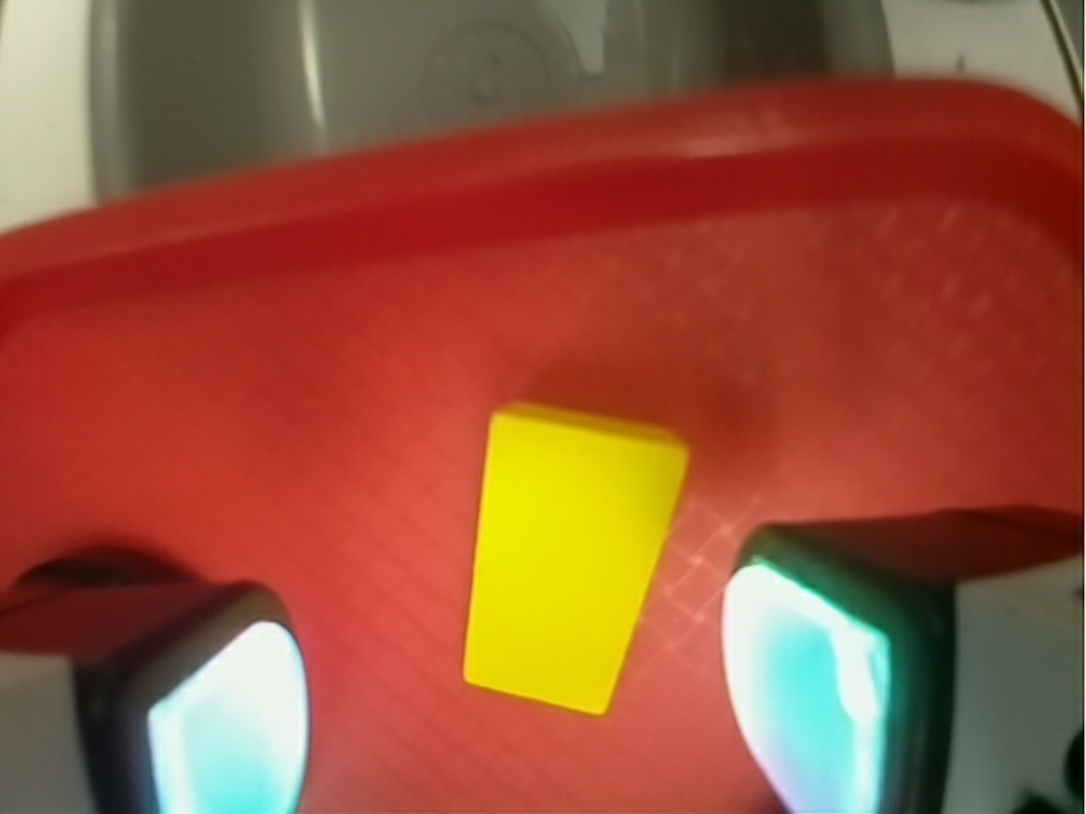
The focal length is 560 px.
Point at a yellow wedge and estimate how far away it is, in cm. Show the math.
Location: (567, 557)
Opposite edges: (475, 543), (651, 577)
Size in the image = √((651 − 475)² + (577 − 543)²) = 179 px
Actual size ≈ 3.0 cm
Distance from the camera = focal length × actual size ÷ size in the image = 560 × 3.0 ÷ 179 = 9.4 cm
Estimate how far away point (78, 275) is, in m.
0.11
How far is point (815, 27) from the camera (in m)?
0.11
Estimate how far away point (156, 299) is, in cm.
11.9
